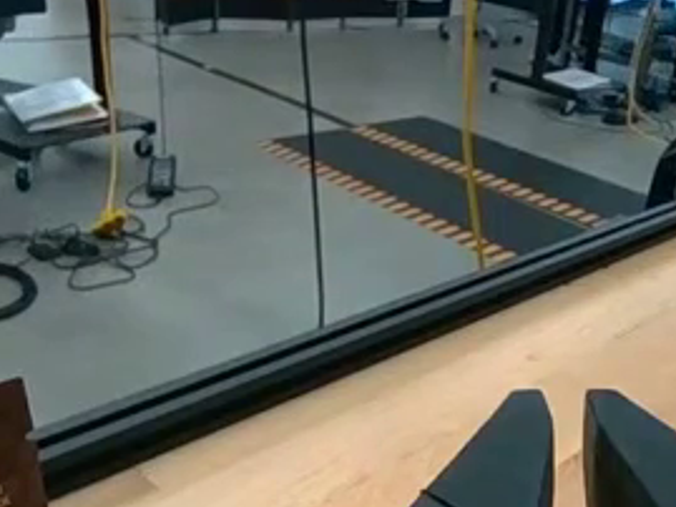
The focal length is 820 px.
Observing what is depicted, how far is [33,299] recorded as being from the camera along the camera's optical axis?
7.366 ft

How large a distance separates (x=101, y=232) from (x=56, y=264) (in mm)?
208

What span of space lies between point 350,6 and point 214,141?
290.8 centimetres

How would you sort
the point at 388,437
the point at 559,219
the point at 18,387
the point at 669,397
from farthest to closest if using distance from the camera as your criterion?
the point at 559,219
the point at 669,397
the point at 388,437
the point at 18,387

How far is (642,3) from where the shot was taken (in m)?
4.67

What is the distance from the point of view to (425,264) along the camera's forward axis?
2529 mm

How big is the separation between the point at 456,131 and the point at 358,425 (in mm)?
3619

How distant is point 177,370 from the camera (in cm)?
195.9

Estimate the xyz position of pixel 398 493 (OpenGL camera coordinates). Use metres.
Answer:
(0.025, -0.098, -0.328)

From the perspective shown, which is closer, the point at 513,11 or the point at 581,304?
the point at 581,304

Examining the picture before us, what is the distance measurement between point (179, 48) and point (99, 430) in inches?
193.87

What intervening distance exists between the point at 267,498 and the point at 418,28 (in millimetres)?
6175

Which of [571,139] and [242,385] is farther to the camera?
[571,139]

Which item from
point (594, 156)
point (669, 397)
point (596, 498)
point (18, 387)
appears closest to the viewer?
point (596, 498)

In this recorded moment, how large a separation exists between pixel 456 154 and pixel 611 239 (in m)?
3.04

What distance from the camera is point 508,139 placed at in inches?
151.78

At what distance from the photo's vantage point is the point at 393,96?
438.7 cm

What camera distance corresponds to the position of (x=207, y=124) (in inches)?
147.64

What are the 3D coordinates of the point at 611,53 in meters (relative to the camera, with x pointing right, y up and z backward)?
(1.660, 1.216, -4.789)

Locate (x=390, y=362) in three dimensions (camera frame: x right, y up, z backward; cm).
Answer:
(2.8, -5.6, -42.0)

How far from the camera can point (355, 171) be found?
128.79 inches

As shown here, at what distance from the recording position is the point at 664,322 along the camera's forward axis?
1.553 ft

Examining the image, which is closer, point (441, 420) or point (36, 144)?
point (441, 420)
